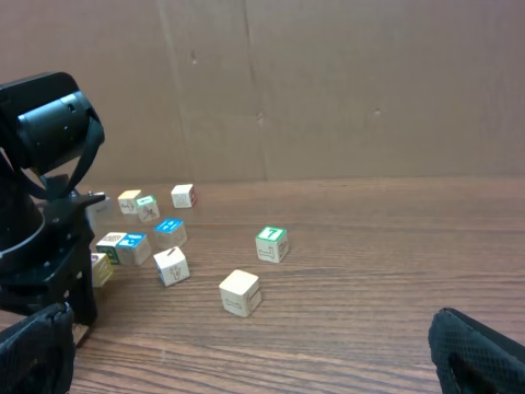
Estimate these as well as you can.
> Quick check: width of the pale cube at pixel 238,288? [cm] Tell me briefly.
4.6 centimeters or so.
> What's the camera depth reading for the pale cube at pixel 238,288? [cm] Answer in a sentence.
I'd estimate 34.5 centimeters.
